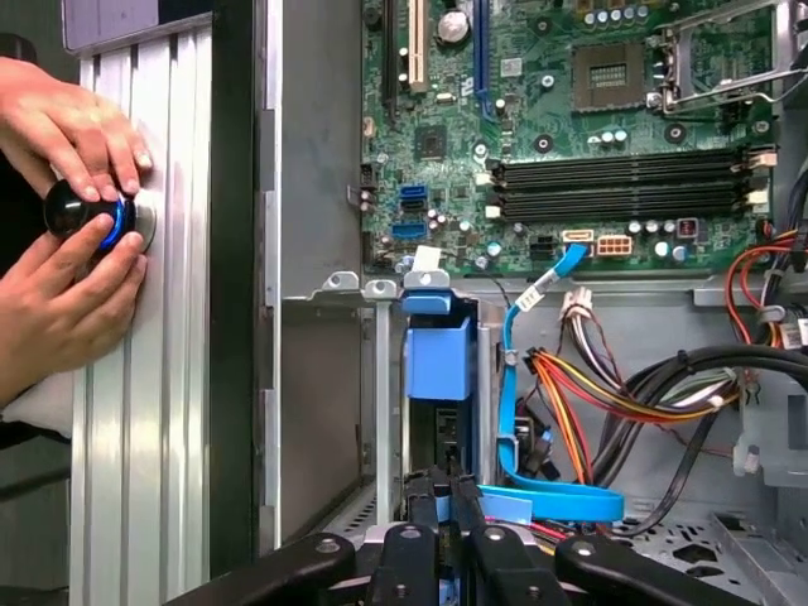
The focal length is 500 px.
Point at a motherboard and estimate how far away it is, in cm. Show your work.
Position in the image: (534, 126)
Edge pixels: (362, 138), (773, 138)
Size in pixels = 773 - 362 = 411 px
Real size ~ 24.7 cm
Distance from the camera = focal length * real size / size in pixels = 500 * 24.7 / 411 = 30.0 cm
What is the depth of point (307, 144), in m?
0.28
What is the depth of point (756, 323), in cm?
27.5
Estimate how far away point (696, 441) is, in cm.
29.1
